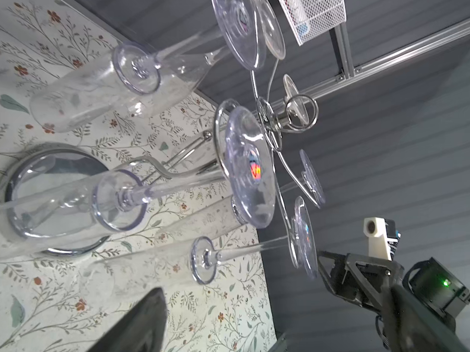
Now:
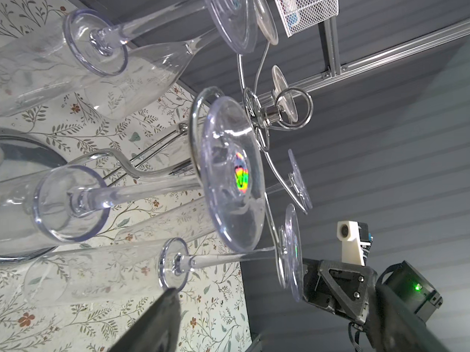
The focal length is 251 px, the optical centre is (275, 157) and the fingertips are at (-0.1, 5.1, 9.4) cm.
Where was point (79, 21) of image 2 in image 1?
[123, 51]
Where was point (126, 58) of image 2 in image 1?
[159, 79]
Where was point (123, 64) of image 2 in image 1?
[157, 84]
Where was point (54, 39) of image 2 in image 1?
[103, 67]
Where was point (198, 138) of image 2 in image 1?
[220, 140]
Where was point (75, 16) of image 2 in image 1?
[121, 48]
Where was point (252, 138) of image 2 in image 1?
[265, 140]
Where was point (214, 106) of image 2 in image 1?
[232, 114]
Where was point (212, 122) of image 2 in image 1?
[231, 128]
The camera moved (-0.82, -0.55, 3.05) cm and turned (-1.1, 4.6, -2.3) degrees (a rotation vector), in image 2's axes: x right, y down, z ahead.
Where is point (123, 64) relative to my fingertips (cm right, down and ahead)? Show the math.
In image 1: (157, 84)
Lens distortion: small
With the camera's turn undone = (157, 84) rotated by (1.1, -4.6, 2.3) degrees = (134, 70)
Disparity in x = 134 - 123 = 11 px
Pixels from centre = 134 - 275 = -141 px
Depth = (focal length · move right - pixels from centre · move ahead) / disparity = (251 · (-0.82) - (-141) · 3.05) / 11 = (-205.82 - (-430.05)) / 11 = 224.23 / 11 = 20.4 cm
Right of the camera ≈ -12.4 cm
Down from the camera ≈ -7.1 cm
From the fingertips = (right, down, depth) - fingertips = (-12.4, -7.1, 20.4) - (-0.1, 5.1, 9.4) = (-12.3, -12.2, 11.0) cm
Between the fingers? no
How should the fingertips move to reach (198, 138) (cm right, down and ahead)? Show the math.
In image 1: (220, 140)
Lens distortion: small
With the camera's turn undone = (220, 140) rotated by (1.1, -4.6, 2.3) degrees = (199, 132)
Disparity in y = 132 - 138 = -6 px, too small to triangulate
Estimated depth ≈ 10.0 cm
Right of the camera = (x - centre x) · depth / focal length = (198 - 275) · 10.0 / 251 = -3.1 cm
Down from the camera = (y - centre y) · depth / focal length = (138 - 157) · 10.0 / 251 = -0.8 cm
From the fingertips = (right, down, depth) - fingertips = (-3.1, -0.8, 10.0) - (-0.1, 5.1, 9.4) = (-3.0, -5.9, 0.6) cm
Between the fingers? no
